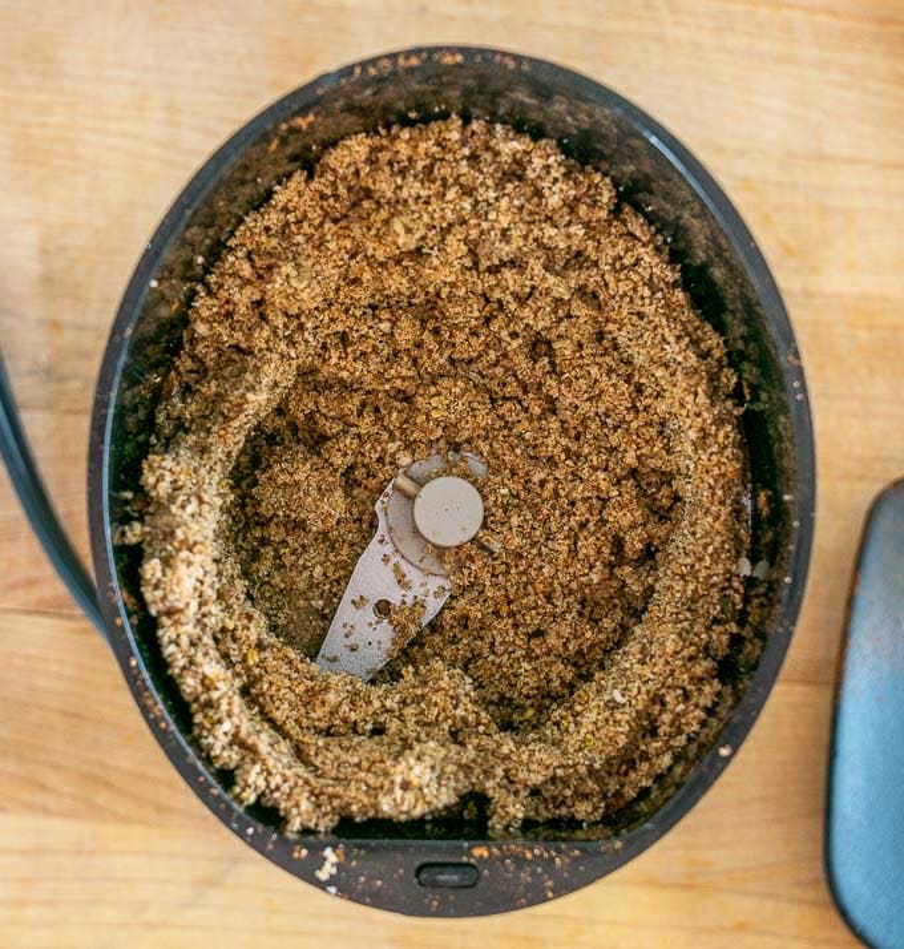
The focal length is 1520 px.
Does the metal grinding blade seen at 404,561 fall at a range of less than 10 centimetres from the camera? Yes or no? no
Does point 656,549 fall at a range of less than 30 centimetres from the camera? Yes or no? yes
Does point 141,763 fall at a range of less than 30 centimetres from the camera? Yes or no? yes
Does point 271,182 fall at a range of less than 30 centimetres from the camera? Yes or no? yes
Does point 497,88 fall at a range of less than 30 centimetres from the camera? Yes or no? yes
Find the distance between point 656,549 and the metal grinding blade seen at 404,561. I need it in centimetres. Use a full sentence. Measured point to point, point 656,549 and the metal grinding blade seen at 404,561 are 3.6 centimetres apart.
